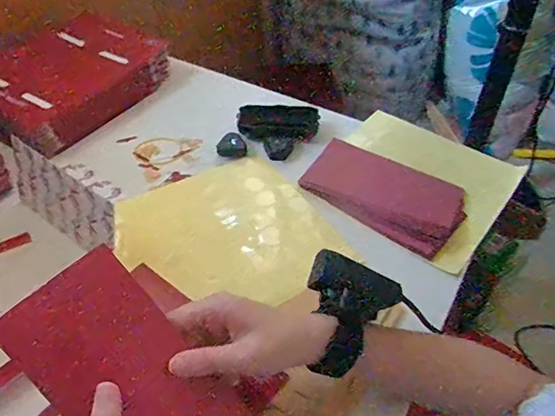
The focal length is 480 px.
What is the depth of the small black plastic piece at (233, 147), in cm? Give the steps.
Endpoints: (216, 147), (247, 147)
Real span: about 4.1 cm
Apparent span = 247 - 216 = 31 px
Depth = focal length * real span / apparent span = 480 * 4.1 / 31 = 63.5 cm
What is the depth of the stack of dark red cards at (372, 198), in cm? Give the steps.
Endpoints: (318, 156), (455, 231)
Real span: about 18.9 cm
Apparent span = sqrt((455 - 318)^2 + (231 - 156)^2) = 156 px
Depth = focal length * real span / apparent span = 480 * 18.9 / 156 = 58.2 cm
